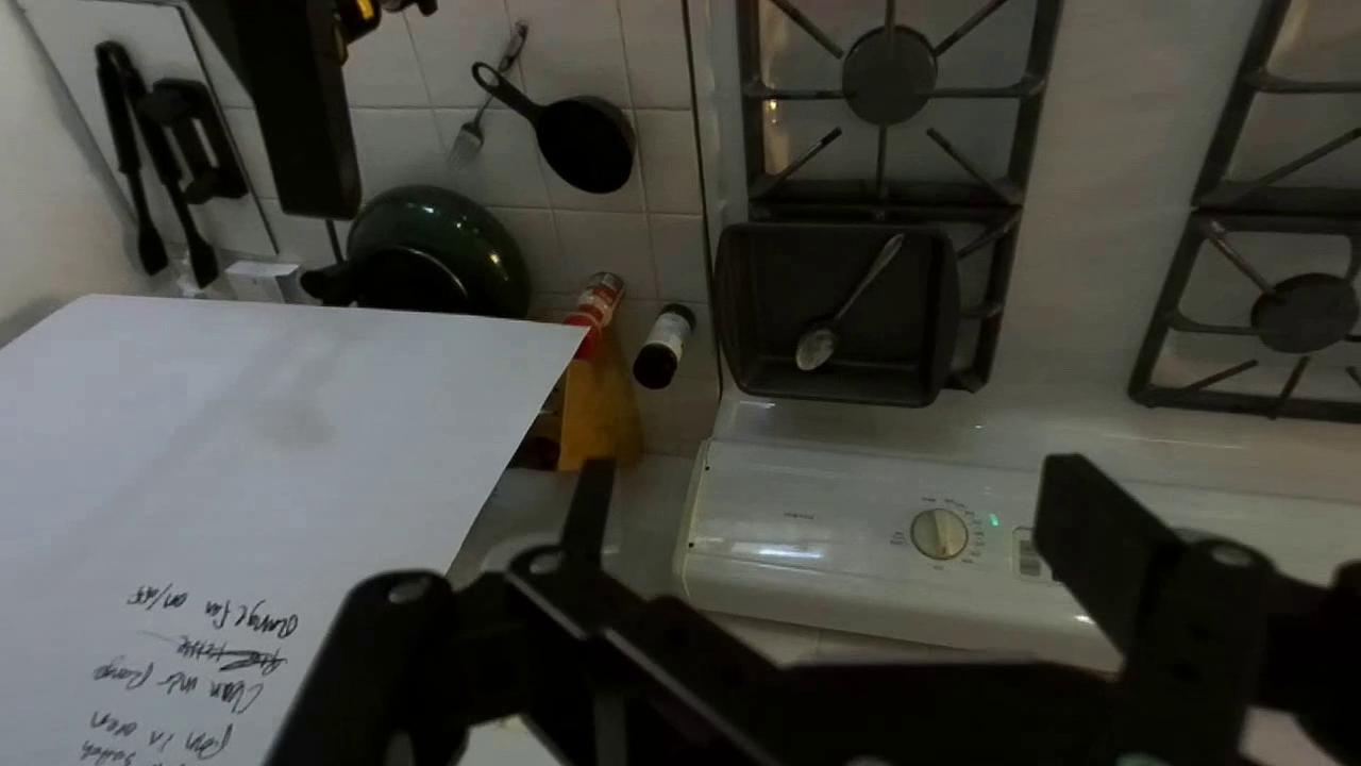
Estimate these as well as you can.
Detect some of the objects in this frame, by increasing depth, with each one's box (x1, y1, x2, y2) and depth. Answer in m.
white paper sheet: [0, 297, 581, 766], 0.605 m
black stove grate: [1193, 0, 1361, 215], 0.626 m
black stove grate: [737, 0, 1062, 392], 0.691 m
black stove grate: [1129, 212, 1361, 423], 0.743 m
black kitchen utensil: [472, 62, 636, 194], 0.753 m
white gas stove: [674, 0, 1361, 669], 0.825 m
green pot: [302, 186, 531, 318], 0.830 m
metal fork: [448, 21, 528, 171], 0.831 m
spice bottle: [633, 303, 695, 389], 0.851 m
black kitchen utensil: [300, 247, 472, 314], 0.852 m
black baking pan: [715, 223, 960, 407], 0.855 m
metal spoon: [795, 234, 905, 371], 0.857 m
spice bottle: [564, 272, 625, 360], 0.861 m
black kitchen utensil: [137, 79, 248, 204], 0.878 m
black kitchen utensil: [101, 41, 219, 287], 1.027 m
black kitchen utensil: [96, 43, 168, 274], 1.033 m

